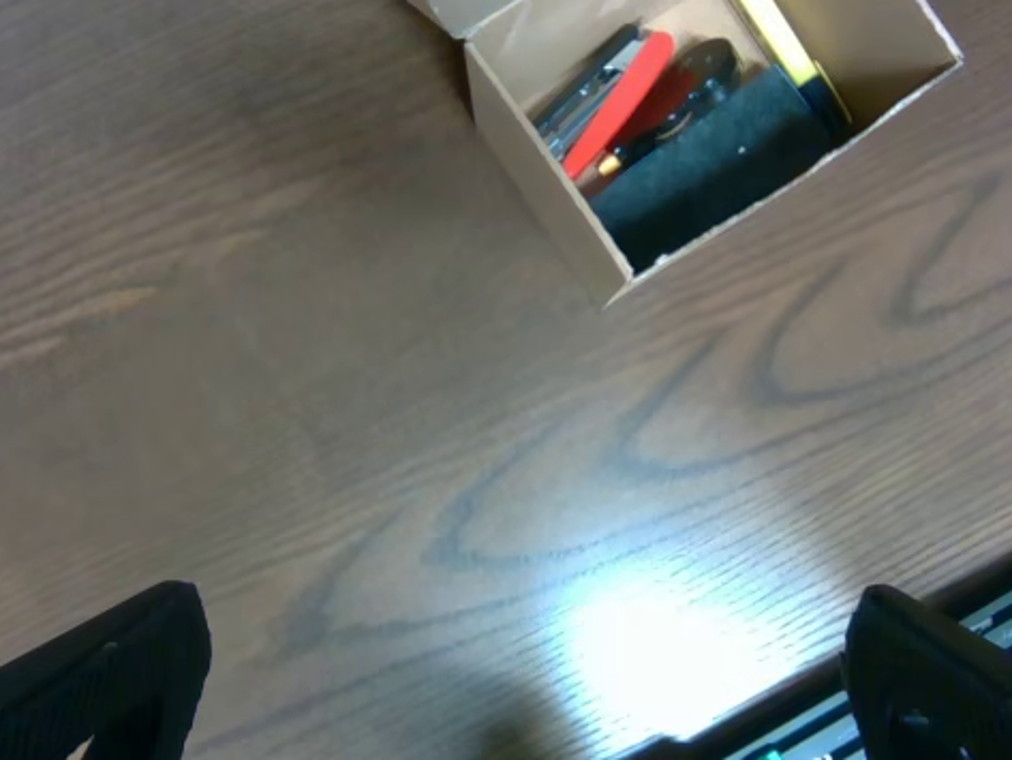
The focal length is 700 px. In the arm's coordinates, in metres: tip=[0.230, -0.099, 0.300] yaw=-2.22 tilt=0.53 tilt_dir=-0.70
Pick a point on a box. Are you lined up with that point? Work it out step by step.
Box: pixel (531, 31)
Spot straight below the gripper: (504, 473)
Error right in the image: about 0.011 m
Error up in the image: about 0.224 m
Image right, in the arm's axes = (cos(yaw), sin(yaw)) = (cos(-2.22), sin(-2.22)) = (-0.605, -0.797)
Image up, in the arm's axes = (-sin(yaw), cos(yaw)) = (0.797, -0.605)
Move = error right * image right + error up * image up = 0.011 * (-0.605, -0.797) + 0.224 * (0.797, -0.605) = (0.172, -0.144) m
New position = tip + move = (0.230, -0.099) + (0.172, -0.144) = (0.402, -0.243) m
Length of the move = sqrt(0.172^2 + (-0.144)^2) = 0.224 m
Lined up (within 0.02 m)? 0.224 >= 0.02, so no
